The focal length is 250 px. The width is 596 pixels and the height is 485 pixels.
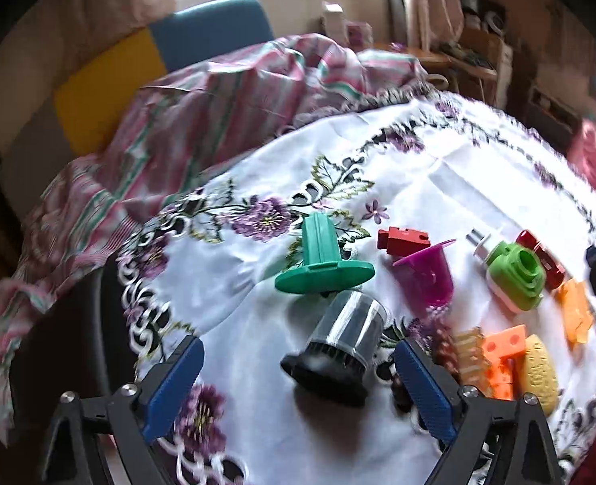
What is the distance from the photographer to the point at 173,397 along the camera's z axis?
0.233 ft

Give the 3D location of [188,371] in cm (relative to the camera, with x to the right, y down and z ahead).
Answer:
(-4.8, 5.5, 8.8)

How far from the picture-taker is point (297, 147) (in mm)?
323

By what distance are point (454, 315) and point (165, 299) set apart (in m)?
0.266

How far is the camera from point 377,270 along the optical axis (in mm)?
206

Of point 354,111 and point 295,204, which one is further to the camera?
point 354,111

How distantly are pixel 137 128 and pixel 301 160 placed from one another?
424mm

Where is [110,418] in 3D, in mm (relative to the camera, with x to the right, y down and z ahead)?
(-56, 50, 43)

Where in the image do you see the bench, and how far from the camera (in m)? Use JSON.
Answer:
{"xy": [440, 179], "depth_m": 0.259}

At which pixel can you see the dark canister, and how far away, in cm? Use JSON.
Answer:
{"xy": [342, 348], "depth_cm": 12.6}

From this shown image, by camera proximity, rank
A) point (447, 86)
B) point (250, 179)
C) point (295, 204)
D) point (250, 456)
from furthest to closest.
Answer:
point (447, 86)
point (250, 179)
point (295, 204)
point (250, 456)

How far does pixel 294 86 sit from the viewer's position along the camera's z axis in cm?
39.1

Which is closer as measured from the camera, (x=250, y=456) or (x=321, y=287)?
(x=250, y=456)

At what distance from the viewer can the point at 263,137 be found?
41.2 centimetres

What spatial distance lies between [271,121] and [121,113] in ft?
1.729

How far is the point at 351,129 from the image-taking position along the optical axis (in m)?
0.348

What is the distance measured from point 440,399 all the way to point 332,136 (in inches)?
13.56

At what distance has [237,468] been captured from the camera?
11.5 centimetres

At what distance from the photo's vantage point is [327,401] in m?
0.144
